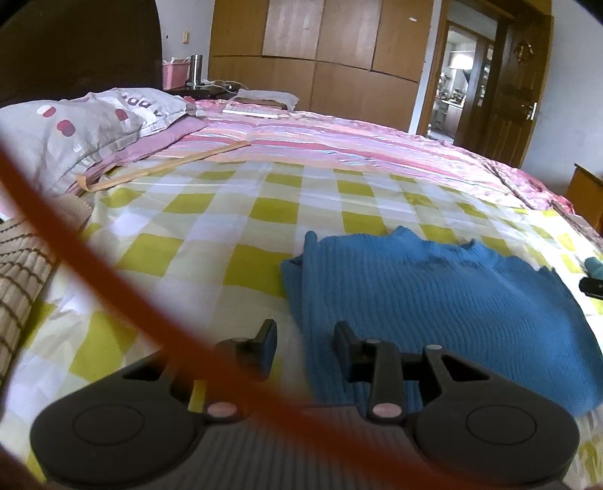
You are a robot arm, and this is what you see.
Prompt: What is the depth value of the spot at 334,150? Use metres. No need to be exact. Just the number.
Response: 0.65

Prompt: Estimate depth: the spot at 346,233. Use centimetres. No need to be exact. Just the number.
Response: 33

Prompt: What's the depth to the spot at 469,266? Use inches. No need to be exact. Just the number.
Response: 11

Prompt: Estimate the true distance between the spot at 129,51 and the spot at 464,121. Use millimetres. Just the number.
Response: 4072

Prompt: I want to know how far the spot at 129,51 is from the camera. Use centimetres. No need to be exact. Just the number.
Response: 74

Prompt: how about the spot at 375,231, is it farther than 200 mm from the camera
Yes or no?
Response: yes

